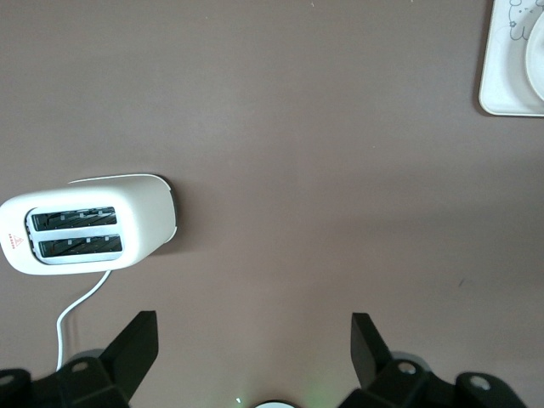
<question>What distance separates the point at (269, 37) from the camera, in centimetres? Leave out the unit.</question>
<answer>55.9</answer>
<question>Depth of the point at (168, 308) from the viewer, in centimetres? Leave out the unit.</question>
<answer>66.9</answer>
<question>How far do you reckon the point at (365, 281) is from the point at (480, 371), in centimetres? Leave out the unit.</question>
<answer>30.8</answer>
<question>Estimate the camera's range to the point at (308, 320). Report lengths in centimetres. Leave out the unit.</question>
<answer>65.9</answer>
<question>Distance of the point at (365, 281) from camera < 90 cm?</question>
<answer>Yep</answer>
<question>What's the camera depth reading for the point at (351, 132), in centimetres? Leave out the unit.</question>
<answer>58.4</answer>
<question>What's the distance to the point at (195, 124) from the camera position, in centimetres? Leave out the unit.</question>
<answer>59.3</answer>
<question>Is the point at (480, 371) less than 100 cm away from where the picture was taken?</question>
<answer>Yep</answer>
